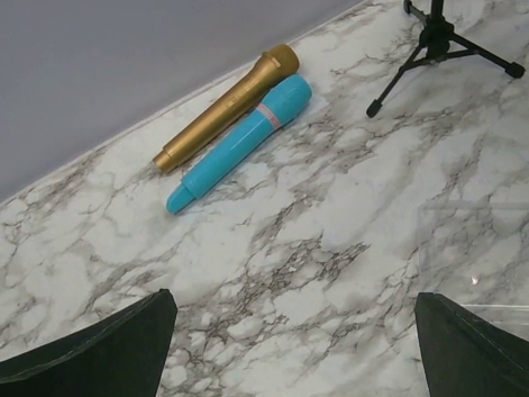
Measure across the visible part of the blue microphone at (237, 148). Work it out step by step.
True size ≈ 23.5 cm
Edge pixels: (172, 213), (306, 81)
Apparent size = sqrt((306 - 172)^2 + (213 - 81)^2) = 188 px
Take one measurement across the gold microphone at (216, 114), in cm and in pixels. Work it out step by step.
True size ≈ 22.9 cm
Edge pixels: (157, 164), (292, 51)
Apparent size = sqrt((292 - 157)^2 + (164 - 51)^2) = 176 px
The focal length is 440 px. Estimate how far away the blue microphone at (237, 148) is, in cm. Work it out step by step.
Depth = focal length * true size / apparent size = 440 * 23.5 / 188 = 55.0 cm
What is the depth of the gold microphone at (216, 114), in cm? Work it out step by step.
Depth = focal length * true size / apparent size = 440 * 22.9 / 176 = 57.2 cm
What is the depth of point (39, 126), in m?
0.559
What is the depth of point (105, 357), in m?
0.100
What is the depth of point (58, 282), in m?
0.547
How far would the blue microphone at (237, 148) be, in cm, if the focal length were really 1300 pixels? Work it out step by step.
Depth = focal length * true size / apparent size = 1300 * 23.5 / 188 = 162.5 cm
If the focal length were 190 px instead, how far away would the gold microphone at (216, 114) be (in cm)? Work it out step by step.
Depth = focal length * true size / apparent size = 190 * 22.9 / 176 = 24.7 cm
